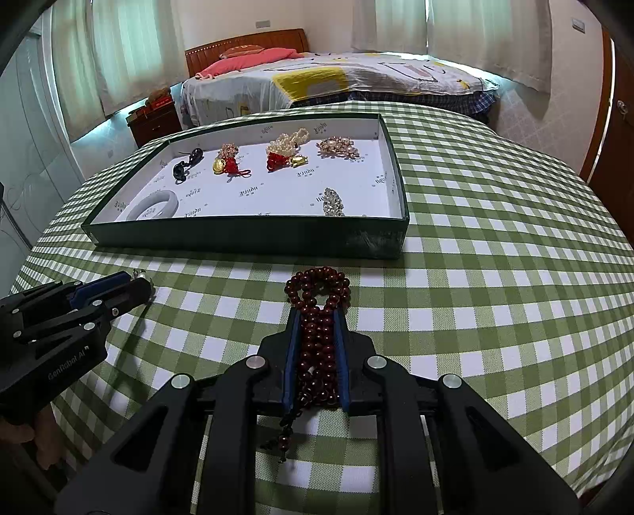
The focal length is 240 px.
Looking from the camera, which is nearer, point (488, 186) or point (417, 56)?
point (488, 186)

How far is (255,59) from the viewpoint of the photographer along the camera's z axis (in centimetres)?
154.2

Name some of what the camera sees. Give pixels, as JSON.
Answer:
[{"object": "dark red bead bracelet", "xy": [318, 293]}]

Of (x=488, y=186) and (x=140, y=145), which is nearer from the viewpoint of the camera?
(x=488, y=186)

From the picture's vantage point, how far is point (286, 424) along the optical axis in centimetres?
9.2

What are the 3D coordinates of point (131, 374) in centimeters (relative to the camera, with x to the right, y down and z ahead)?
(-12.0, 7.7, 10.9)

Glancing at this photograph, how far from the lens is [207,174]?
0.26 metres

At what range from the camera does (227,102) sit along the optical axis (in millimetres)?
767

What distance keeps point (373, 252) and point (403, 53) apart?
1.98 m

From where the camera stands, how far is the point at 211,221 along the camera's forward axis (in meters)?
0.14

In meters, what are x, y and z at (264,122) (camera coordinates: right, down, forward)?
(-0.071, -0.177, 0.286)

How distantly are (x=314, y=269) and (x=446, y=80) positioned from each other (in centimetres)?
121.2

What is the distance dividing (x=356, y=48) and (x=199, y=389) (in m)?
2.45

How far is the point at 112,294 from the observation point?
11.1cm

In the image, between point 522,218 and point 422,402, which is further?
point 522,218

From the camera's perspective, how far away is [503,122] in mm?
1045

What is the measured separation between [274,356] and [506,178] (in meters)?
0.30

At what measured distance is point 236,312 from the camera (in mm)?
138
